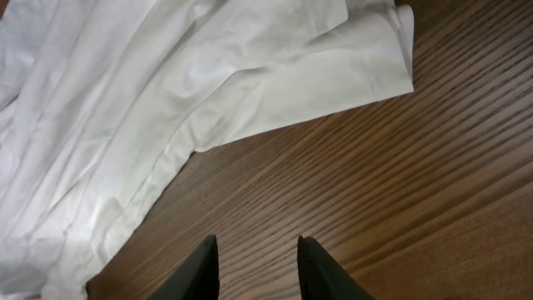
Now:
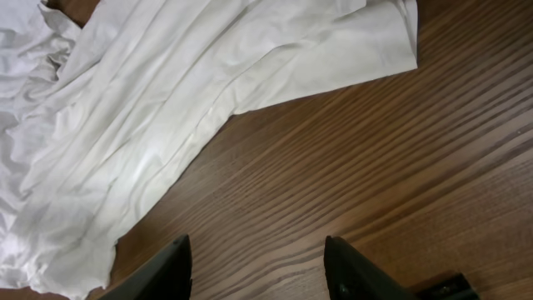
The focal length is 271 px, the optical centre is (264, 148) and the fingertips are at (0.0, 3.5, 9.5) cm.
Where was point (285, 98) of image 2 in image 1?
[256, 131]
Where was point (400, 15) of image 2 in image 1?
[392, 29]
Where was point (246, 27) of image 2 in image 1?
[195, 51]
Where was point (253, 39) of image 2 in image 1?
[206, 65]
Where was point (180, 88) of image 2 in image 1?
[126, 125]
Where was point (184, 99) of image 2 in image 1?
[133, 137]
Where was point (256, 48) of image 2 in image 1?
[211, 75]
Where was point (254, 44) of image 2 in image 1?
[208, 70]
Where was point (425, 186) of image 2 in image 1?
[422, 218]
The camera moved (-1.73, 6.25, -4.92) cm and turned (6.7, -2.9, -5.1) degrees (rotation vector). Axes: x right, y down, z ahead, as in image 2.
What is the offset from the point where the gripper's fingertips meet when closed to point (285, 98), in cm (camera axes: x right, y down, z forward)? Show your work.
Same point in image 1: (256, 131)
Lens distortion: small
Corrected for the turn = (256, 131) rotated by (-6.7, 2.9, 5.1) degrees = (270, 163)
Shift in y = 163 − 98 = 65 px
Pixels from centre = 163 − 148 = 15 px
Depth = (focal length × move down − pixels from centre × move ahead) / shift = (271 × 6.25 − 15 × (-4.92)) / 65 = (1693.75 − (-73.8)) / 65 = 1767.55 / 65 = 27.2 cm
Right of the camera = (x − centre x) × depth / focal length = (285 − 264) × 27.2 / 271 = 2.1 cm
Down from the camera = (y − centre y) × depth / focal length = (98 − 148) × 27.2 / 271 = -5.0 cm
Offset = (right, down, depth) − fingertips = (2.1, -5.0, 27.2) − (0.0, 3.5, 9.5) = (2.1, -8.5, 17.7) cm
Between the fingers? no
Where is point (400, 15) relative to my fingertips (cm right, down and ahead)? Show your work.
Same point in image 1: (392, 29)
Lens distortion: small
Corrected for the turn = (392, 29) rotated by (-6.7, 2.9, 5.1) degrees = (412, 75)
Shift in y = 75 − 15 = 60 px
Pixels from centre = 75 − 148 = -73 px
Depth = (focal length × move down − pixels from centre × move ahead) / shift = (271 × 6.25 − (-73) × (-4.92)) / 60 = (1693.75 − 359.16) / 60 = 1334.59 / 60 = 22.2 cm
Right of the camera ≈ 11.4 cm
Down from the camera ≈ -11.1 cm
Offset = (right, down, depth) − fingertips = (11.4, -11.1, 22.2) − (0.0, 3.5, 9.5) = (11.4, -14.6, 12.7) cm
Between the fingers? no
